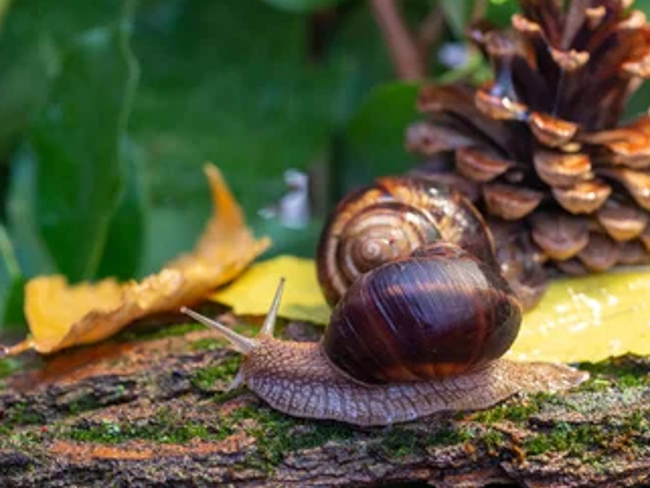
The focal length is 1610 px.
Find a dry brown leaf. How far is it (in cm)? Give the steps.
Position in the image: (148, 294)
Edges: (5, 349), (266, 237)
Apparent span = √((266 - 5)² + (349 - 237)²) = 284 px
Actual span ≈ 6.3 cm
Distance = focal length · actual span / apparent span = 1610 · 6.3 / 284 = 35.7 cm
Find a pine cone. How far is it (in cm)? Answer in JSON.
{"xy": [565, 136], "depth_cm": 34.5}
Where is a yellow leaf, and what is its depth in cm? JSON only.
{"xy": [586, 302], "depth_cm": 34.9}
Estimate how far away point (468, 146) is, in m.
0.362
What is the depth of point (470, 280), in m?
0.316
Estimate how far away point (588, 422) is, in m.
0.315
